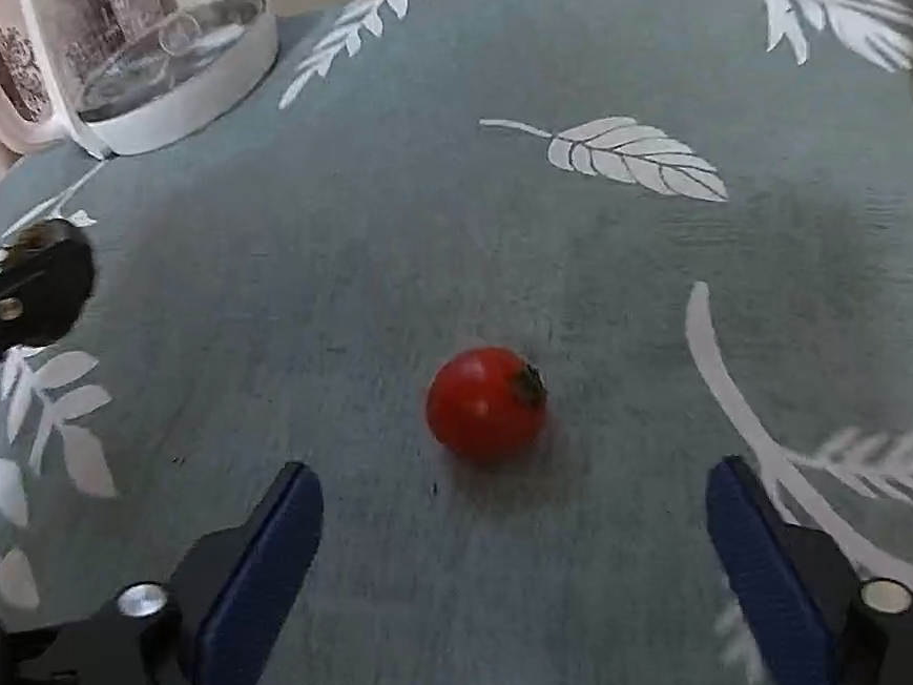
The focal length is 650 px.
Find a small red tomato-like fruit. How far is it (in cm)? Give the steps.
Position in the image: (488, 399)
Opposite edges: (437, 371), (535, 437)
Size in pixels = √((535 − 437)² + (437 − 371)²) = 118 px
Physical size ≈ 2.9 cm
Distance from the camera = focal length × physical size / size in pixels = 650 × 2.9 / 118 = 16.0 cm
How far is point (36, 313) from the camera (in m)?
0.14
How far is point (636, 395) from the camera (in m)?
0.17
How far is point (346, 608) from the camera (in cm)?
14.0
